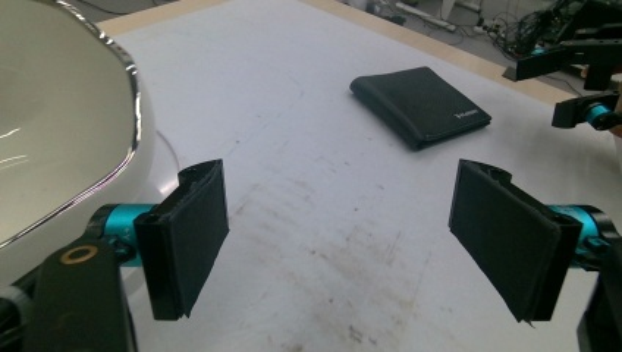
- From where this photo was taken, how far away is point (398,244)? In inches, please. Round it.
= 8
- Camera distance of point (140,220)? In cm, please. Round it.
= 7
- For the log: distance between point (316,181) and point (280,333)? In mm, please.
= 109
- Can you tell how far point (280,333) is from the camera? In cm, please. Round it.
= 16
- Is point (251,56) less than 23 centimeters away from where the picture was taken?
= No.
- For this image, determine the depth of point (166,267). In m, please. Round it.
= 0.07
